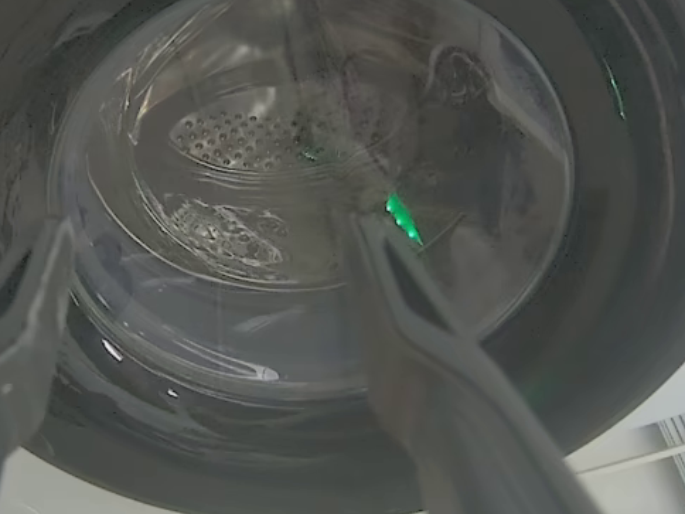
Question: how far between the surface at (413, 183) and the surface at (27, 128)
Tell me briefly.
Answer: About 241 millimetres, straight-line.

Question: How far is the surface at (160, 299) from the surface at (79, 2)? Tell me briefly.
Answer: The distance is about 225 millimetres.

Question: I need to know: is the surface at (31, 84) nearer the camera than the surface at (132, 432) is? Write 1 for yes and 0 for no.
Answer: 1

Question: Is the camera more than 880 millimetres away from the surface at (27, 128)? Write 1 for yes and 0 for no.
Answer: 0

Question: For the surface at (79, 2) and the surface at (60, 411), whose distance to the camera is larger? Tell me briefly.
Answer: Probably the surface at (60, 411).

